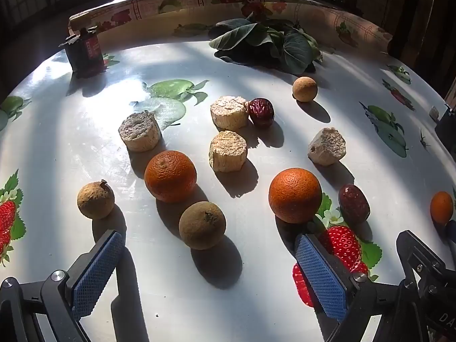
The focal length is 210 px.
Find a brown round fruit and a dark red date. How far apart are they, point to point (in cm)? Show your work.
Brown round fruit: pixel (202, 225), depth ≈ 10.1 cm
Dark red date: pixel (353, 203), depth ≈ 11.1 cm
Gap across the image ≈ 9.9 cm
Depth gap = 11.1 - 10.1 = 1.0 cm
Distance = √(gap across the image² + depth gap²) = √(9.9² + 1.0²) = 10.0 cm
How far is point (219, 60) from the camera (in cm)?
23.8
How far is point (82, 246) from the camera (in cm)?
10.9
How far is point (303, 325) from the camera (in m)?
0.08
